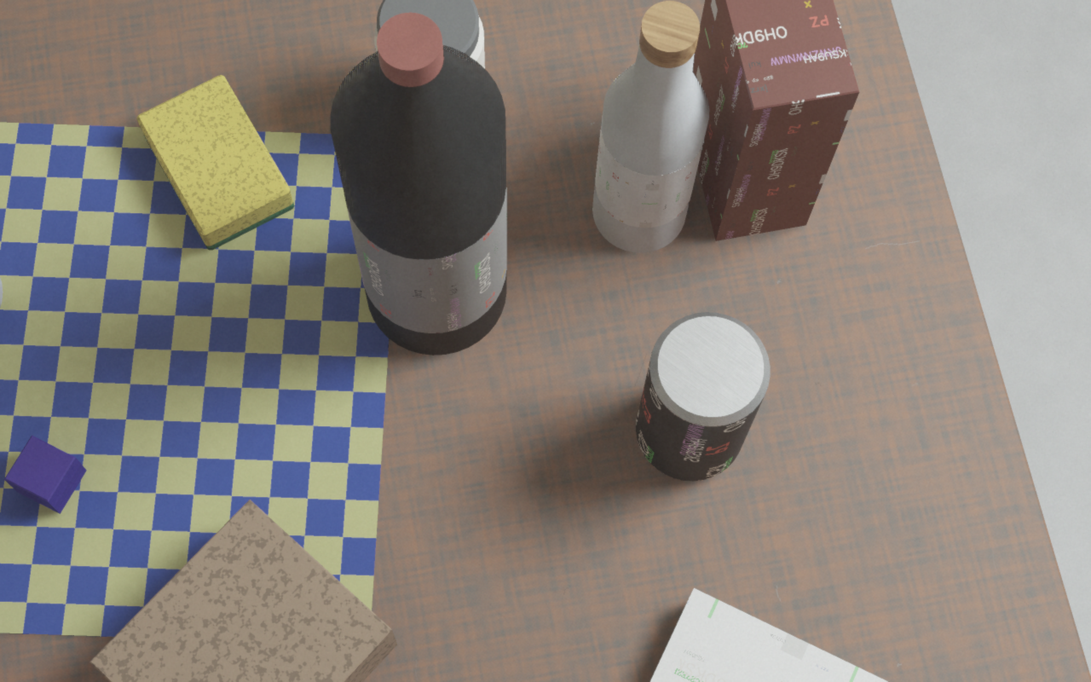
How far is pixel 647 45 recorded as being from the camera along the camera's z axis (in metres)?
0.898

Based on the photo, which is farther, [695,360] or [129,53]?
[129,53]

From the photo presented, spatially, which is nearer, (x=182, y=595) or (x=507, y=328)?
(x=182, y=595)

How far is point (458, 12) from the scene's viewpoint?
3.397 ft

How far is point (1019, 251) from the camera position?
5.788ft

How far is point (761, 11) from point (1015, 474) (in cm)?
32.7

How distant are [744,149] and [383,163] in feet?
0.774

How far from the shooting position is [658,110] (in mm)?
947

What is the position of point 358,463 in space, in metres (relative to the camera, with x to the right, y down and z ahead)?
(-0.113, 0.074, 1.054)

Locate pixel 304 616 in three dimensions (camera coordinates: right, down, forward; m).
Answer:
(-0.134, 0.153, 0.972)

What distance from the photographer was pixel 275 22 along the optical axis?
1.156m

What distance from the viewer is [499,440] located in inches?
41.80

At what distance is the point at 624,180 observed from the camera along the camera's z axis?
3.326 ft

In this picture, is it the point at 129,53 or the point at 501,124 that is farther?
the point at 129,53

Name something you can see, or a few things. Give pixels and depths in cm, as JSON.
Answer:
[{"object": "cube", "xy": [45, 474], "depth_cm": 101.7}]

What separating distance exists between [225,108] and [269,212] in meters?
0.072

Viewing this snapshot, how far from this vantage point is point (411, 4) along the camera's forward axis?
40.81 inches

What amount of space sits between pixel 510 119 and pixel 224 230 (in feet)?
0.653
